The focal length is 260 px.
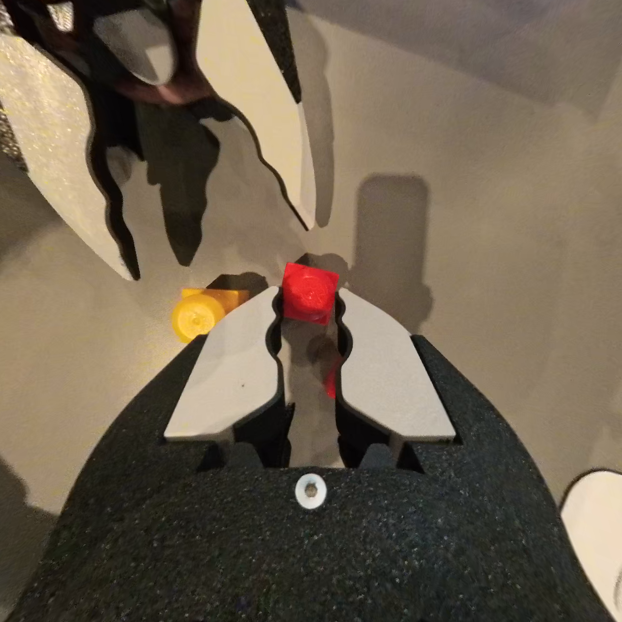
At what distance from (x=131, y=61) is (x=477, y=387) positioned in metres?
0.283

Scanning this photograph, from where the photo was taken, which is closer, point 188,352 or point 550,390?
point 188,352

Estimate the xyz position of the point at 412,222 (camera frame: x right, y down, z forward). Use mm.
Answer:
(74, -64, 191)

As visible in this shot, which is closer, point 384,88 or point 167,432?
point 167,432

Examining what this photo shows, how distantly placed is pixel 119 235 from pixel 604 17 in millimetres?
352

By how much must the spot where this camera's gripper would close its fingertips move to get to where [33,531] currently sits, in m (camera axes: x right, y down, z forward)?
(-0.202, 0.171, 0.047)

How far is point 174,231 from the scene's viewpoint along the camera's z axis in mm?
179

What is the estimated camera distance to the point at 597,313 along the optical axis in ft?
0.677

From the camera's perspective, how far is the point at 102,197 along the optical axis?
11.1cm

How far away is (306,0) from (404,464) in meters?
0.267

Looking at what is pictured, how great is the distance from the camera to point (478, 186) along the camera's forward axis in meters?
0.191

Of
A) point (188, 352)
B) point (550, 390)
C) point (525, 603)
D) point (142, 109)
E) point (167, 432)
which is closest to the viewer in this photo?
point (525, 603)

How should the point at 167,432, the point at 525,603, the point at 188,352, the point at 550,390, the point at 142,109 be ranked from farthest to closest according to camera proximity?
1. the point at 550,390
2. the point at 142,109
3. the point at 188,352
4. the point at 167,432
5. the point at 525,603

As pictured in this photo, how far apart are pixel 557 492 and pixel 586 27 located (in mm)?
355

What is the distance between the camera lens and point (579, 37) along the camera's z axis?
186 millimetres

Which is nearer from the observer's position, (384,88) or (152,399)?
(152,399)

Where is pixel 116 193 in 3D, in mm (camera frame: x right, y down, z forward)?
(-90, -54, 120)

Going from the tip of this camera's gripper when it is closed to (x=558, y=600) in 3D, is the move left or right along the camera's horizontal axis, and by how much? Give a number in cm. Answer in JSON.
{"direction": "right", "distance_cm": 3.6}

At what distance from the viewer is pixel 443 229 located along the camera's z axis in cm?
19.2

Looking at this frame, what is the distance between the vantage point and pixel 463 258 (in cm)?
19.5

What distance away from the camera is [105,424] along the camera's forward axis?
0.188 metres

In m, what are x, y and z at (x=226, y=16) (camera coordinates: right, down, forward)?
(-0.030, -0.104, 0.092)

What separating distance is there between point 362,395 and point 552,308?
0.220 meters

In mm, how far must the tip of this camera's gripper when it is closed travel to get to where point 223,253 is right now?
79

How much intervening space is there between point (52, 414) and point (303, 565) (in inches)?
9.21

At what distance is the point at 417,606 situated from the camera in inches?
1.43

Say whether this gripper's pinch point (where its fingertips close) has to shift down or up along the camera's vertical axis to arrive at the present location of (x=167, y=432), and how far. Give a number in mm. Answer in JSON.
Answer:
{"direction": "down", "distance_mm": 39}
